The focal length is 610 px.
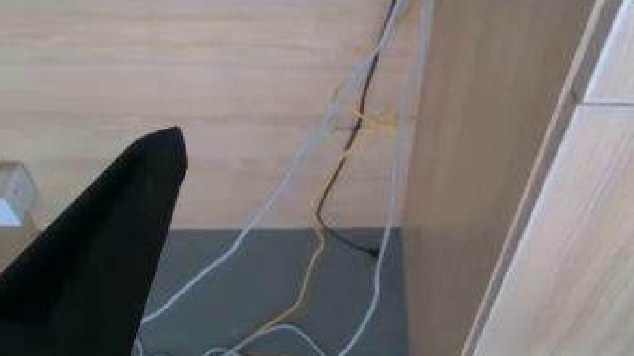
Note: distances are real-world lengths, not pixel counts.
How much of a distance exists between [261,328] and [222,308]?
8.6 centimetres

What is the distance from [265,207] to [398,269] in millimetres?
280

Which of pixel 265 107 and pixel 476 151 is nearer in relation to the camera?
pixel 476 151

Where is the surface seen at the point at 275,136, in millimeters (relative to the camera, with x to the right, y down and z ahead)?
(-68, -67, 1092)

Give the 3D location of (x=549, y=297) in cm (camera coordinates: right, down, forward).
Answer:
(21.4, 11.1, 56.4)

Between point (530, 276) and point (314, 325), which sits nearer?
point (530, 276)

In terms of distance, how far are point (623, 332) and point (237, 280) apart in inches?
29.76

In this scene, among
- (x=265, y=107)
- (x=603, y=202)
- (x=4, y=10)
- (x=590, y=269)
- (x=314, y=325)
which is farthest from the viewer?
(x=314, y=325)

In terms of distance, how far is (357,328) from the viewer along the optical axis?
1140 mm

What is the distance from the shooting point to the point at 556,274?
53.5 centimetres

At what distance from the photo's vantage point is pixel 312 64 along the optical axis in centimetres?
97.4

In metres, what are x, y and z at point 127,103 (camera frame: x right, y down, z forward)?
(-0.299, -0.117, 1.052)

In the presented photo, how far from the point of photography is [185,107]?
1.05 metres

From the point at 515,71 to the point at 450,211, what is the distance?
28.3 centimetres

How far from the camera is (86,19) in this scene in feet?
3.07

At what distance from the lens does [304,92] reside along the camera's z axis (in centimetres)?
101.5

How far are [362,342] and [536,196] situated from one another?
72.8 cm

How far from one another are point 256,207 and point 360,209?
20.1 cm

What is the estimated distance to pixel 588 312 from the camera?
582 mm

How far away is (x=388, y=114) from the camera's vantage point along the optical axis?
1.03m

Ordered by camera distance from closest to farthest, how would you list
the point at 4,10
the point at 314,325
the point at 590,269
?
the point at 590,269, the point at 4,10, the point at 314,325

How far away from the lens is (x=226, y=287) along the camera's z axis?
1.20 m
